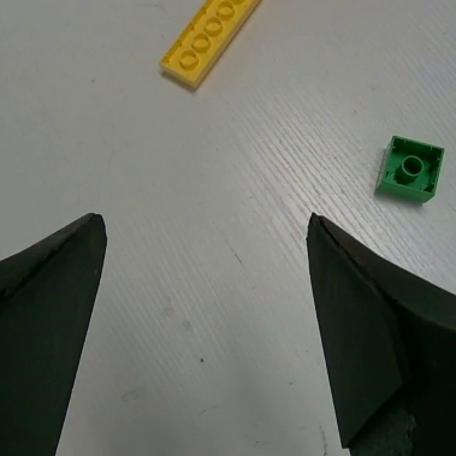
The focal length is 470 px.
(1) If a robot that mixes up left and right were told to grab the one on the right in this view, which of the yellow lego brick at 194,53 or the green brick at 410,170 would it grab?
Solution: the yellow lego brick
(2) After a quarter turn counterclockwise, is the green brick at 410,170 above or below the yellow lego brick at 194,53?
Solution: above
